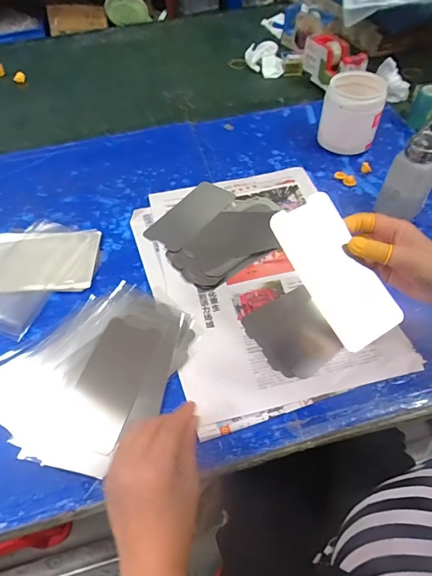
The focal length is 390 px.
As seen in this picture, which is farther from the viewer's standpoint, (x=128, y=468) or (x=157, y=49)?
(x=157, y=49)

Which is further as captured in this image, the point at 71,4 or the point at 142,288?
the point at 71,4

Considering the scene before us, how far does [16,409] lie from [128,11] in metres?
1.886

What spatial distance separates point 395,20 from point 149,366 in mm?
884

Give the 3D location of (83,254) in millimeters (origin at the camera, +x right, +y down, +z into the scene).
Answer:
(-196, -49, 568)

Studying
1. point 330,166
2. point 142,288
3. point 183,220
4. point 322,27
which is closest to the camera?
point 142,288

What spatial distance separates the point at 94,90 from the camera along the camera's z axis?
824 mm

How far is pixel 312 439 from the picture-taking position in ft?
1.346

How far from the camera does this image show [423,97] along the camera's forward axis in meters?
0.687

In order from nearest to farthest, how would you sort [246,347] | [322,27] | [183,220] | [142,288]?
[246,347]
[142,288]
[183,220]
[322,27]

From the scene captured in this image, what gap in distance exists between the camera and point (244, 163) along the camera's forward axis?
0.691 meters

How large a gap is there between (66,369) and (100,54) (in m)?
0.813

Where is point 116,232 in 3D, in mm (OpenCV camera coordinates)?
(-155, -87, 600)

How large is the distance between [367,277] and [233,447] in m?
0.227

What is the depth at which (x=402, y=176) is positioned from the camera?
0.529 meters

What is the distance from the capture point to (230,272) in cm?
54.0

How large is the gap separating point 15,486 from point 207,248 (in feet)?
1.193

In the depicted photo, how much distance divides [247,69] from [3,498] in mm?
908

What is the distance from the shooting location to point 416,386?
1.434 feet

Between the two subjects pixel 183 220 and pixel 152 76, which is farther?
pixel 152 76

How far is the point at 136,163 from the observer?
69.3cm

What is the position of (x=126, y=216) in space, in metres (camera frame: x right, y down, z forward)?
(-0.145, -0.114, 0.620)

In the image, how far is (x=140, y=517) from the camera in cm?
28.8
